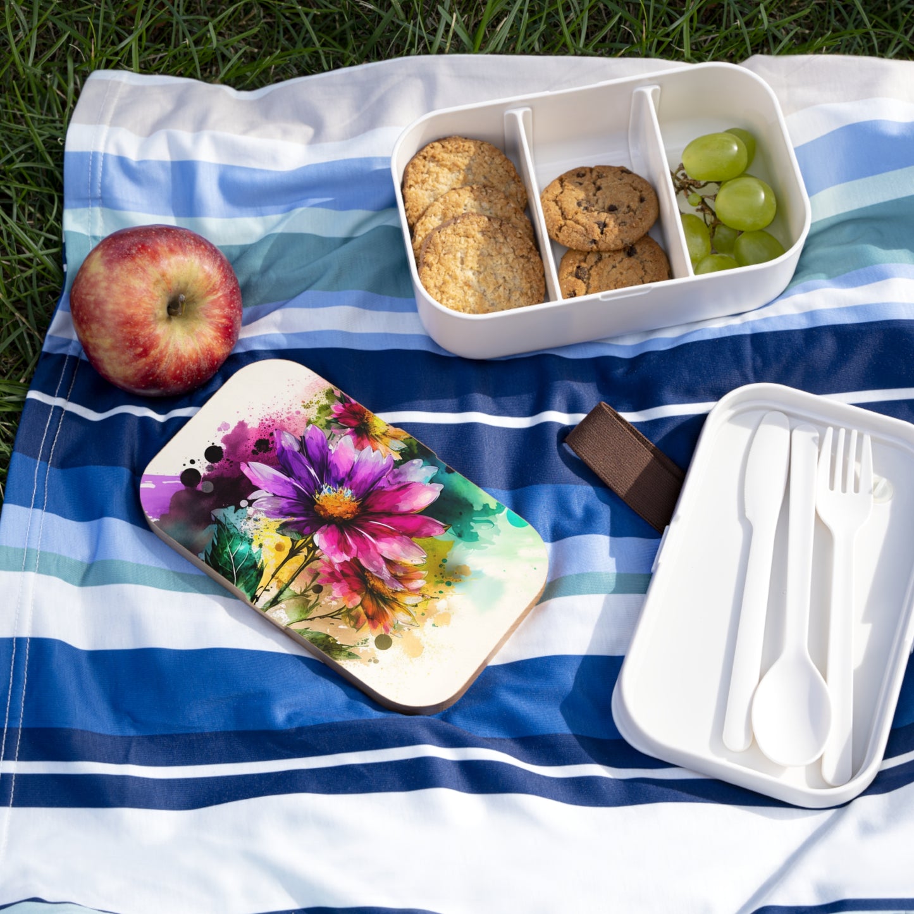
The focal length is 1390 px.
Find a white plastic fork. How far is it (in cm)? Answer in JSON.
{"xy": [843, 527], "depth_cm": 58.0}
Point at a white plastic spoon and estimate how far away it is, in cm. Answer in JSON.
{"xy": [793, 668], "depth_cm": 56.1}
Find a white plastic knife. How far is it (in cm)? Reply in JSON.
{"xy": [756, 568], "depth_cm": 57.7}
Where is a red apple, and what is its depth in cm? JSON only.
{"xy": [155, 309], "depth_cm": 60.0}
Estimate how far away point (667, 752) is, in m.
0.562
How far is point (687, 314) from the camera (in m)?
0.620
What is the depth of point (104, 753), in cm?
58.6
